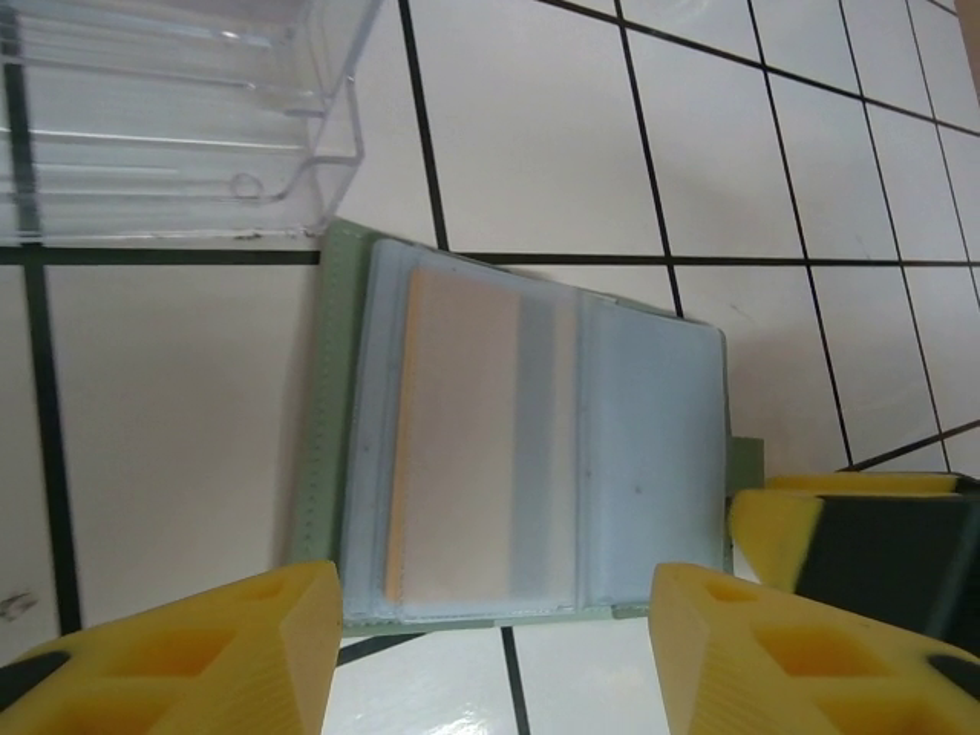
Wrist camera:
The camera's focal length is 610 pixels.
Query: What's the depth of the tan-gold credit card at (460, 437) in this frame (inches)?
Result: about 6.5 in
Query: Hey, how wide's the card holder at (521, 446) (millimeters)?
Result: about 101 mm
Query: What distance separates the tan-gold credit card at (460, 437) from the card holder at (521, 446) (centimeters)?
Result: about 2.0 cm
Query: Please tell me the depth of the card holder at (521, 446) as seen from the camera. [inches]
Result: about 6.9 in
